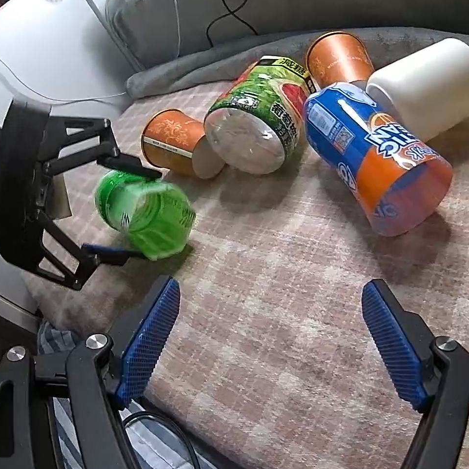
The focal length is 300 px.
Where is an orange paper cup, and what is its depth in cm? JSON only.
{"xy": [175, 142], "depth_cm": 28.2}
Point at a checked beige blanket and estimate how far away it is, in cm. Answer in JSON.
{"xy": [311, 400], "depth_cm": 14.7}
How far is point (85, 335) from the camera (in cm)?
24.1
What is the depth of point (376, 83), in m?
0.205
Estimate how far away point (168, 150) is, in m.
0.288
